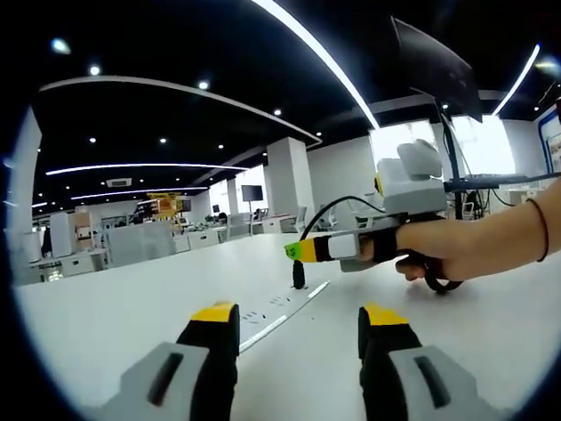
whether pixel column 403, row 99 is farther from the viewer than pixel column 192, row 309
Yes.
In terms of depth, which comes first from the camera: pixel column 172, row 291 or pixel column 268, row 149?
Pixel column 172, row 291.
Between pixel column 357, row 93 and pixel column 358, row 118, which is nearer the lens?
Pixel column 357, row 93.
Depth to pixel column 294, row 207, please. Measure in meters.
4.11 m.
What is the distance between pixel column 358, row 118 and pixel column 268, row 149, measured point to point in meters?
2.37 m.
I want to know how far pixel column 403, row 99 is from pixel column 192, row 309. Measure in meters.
4.29 m.
